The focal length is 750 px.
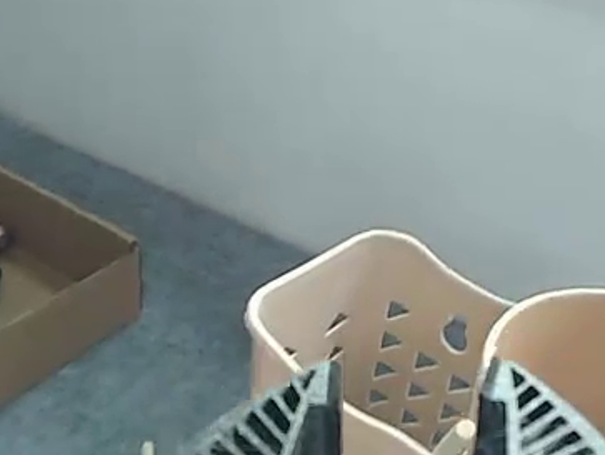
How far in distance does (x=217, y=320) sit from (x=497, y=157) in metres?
0.191

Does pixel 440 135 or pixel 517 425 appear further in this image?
pixel 440 135

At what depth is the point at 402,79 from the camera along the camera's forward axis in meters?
0.429

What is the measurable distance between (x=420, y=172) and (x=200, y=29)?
17.2cm

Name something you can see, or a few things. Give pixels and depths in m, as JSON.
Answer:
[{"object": "basket", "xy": [370, 325], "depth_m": 0.282}]

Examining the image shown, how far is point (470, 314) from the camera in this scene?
253mm

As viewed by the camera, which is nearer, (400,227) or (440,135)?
(440,135)

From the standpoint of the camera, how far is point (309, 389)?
0.123 meters

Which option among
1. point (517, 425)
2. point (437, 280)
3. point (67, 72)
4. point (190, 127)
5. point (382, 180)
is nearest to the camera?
point (517, 425)

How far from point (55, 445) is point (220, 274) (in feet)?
0.512

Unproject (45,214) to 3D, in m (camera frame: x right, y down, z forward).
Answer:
(-0.148, -0.008, 0.458)

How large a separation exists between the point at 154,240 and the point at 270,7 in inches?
6.76

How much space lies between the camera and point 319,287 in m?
0.251

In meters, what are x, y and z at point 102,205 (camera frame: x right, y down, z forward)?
(-0.138, -0.015, 0.545)

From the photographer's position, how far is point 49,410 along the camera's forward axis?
389 mm

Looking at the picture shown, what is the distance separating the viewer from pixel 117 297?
424 millimetres

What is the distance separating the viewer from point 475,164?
0.425 metres

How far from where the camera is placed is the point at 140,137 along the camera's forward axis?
0.576m
